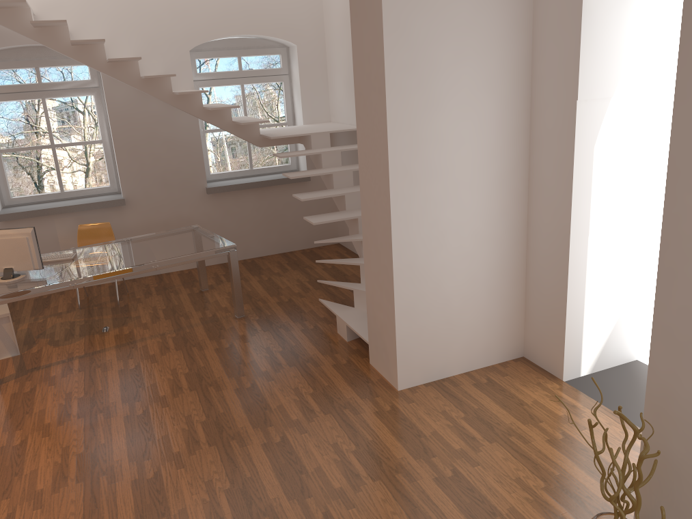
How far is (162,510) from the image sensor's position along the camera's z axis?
336 cm

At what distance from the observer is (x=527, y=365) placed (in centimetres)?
469

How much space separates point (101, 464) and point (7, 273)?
7.27 feet

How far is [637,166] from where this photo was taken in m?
4.18

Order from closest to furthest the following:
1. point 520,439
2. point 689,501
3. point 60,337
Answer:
point 689,501, point 520,439, point 60,337

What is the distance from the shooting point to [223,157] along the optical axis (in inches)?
375

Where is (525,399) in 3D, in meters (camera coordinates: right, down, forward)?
(1.25, 0.98, 4.22)

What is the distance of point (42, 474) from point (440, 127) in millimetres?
3352

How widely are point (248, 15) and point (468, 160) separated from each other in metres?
4.19

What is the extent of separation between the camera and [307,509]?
3.30 metres

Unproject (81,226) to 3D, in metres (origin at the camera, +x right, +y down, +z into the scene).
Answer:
(-2.89, -0.36, 6.63)

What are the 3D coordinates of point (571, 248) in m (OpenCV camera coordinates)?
(1.54, -0.08, 4.14)

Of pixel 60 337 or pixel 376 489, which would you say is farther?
pixel 60 337

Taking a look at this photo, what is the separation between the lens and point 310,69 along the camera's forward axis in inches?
298

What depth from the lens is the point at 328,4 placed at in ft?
23.8

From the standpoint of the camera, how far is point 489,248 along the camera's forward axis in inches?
174

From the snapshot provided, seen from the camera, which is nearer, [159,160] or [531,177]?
[531,177]

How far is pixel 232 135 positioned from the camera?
9494mm

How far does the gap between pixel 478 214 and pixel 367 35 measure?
4.72 ft

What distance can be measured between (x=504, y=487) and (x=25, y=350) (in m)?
4.42

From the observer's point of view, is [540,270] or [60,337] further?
[60,337]

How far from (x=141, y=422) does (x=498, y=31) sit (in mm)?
3616

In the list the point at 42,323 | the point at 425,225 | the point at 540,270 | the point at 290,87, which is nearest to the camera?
the point at 425,225
